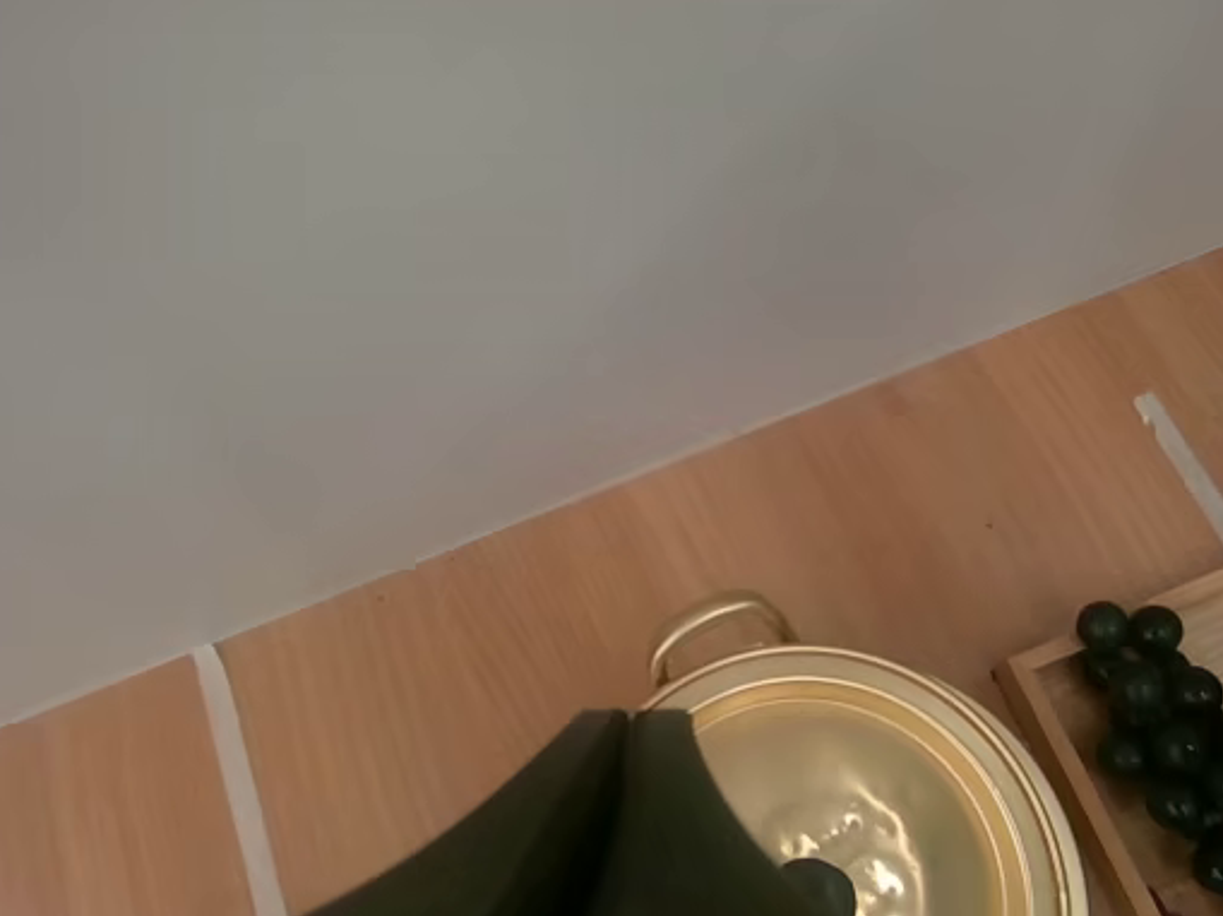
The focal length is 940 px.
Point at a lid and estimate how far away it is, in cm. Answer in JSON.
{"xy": [854, 760], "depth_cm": 35.9}
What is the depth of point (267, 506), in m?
0.41
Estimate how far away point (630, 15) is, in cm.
28.3
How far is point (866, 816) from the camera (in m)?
0.35
